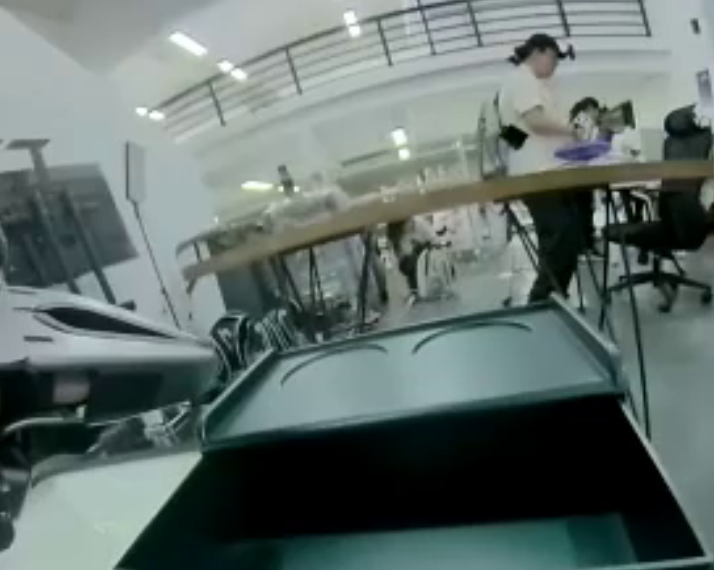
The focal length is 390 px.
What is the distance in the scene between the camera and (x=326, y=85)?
547.7cm

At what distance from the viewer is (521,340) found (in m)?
0.244

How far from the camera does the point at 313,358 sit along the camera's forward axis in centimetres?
31.6

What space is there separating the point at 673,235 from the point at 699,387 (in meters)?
1.130

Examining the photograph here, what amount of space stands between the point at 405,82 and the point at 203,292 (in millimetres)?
4009

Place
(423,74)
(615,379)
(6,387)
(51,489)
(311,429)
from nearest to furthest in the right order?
(6,387) → (615,379) → (311,429) → (51,489) → (423,74)

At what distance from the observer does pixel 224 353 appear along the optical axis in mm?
2495

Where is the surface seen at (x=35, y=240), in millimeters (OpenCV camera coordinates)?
(-1634, -352, 1839)

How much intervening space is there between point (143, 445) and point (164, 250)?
304.8 cm

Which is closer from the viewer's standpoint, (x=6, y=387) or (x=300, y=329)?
(x=6, y=387)

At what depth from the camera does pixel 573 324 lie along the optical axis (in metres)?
0.233

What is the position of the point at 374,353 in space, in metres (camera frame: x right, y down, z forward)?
(0.012, 0.049, 0.290)

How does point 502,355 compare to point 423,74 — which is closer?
point 502,355

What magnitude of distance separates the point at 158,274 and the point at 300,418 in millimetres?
3140

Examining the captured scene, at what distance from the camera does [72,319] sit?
179 mm

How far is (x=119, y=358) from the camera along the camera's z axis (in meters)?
0.152

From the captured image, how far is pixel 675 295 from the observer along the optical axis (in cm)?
218.8

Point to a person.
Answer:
[539, 116]
